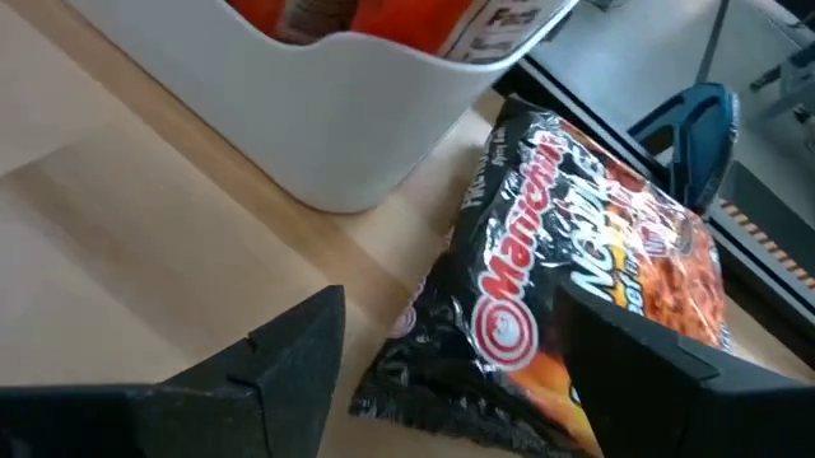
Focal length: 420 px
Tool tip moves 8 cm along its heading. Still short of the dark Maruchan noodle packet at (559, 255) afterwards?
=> no
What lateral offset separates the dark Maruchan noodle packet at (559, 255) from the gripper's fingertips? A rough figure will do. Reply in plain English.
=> Approximately 4 cm to the right.
